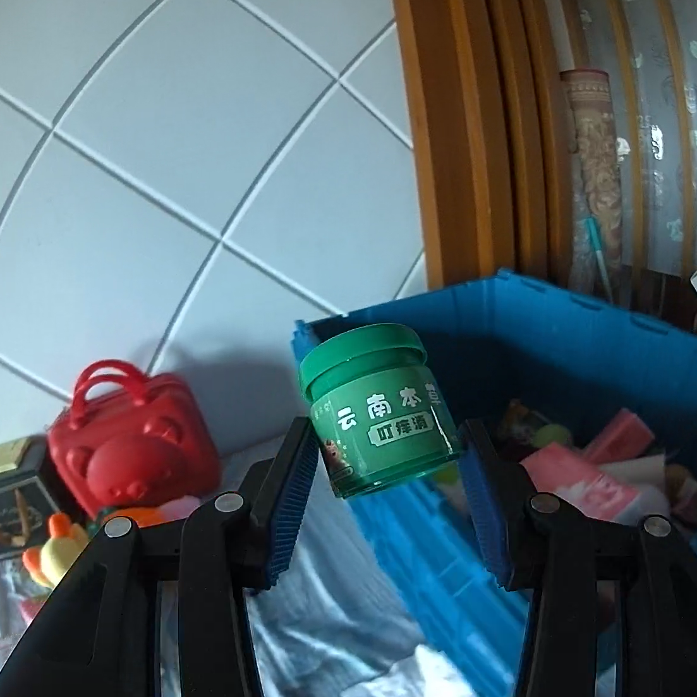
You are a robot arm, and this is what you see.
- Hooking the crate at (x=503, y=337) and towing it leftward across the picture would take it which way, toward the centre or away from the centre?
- Toward the centre
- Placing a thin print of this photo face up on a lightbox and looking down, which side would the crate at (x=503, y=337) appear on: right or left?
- Right
